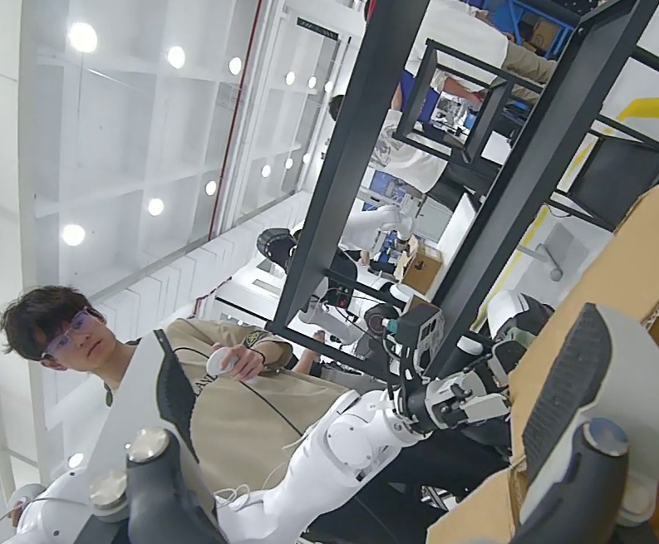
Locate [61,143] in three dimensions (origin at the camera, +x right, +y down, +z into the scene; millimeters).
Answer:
(-2328, -1104, 3789)

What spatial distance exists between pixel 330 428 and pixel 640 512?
20.01 inches

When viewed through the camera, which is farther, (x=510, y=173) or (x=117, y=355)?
(x=117, y=355)

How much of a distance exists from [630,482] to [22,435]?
492.8 cm

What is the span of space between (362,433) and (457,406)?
0.498 ft

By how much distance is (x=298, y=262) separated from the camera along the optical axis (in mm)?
758

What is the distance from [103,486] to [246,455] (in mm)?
815

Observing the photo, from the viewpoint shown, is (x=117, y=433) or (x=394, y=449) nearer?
(x=117, y=433)

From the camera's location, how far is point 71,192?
160.06 inches

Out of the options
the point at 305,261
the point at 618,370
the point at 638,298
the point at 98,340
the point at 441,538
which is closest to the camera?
the point at 618,370

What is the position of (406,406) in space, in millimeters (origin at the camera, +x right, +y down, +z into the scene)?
(89, 163, 468)

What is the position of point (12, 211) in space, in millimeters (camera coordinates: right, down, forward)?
(-2423, -453, 3359)

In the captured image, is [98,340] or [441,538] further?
[98,340]

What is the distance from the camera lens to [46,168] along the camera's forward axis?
3.756m

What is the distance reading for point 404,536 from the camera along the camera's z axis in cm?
81.6

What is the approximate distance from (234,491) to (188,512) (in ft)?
2.638

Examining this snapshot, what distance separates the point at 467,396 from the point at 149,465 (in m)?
0.397

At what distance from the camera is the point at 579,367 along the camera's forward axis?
0.079 m

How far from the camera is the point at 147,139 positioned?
466.6 centimetres

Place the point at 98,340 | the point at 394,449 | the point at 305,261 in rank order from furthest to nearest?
the point at 98,340 > the point at 305,261 > the point at 394,449

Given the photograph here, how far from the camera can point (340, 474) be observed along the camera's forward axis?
0.529 meters

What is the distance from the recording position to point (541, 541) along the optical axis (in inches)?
2.18

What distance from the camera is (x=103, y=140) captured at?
4.170 m
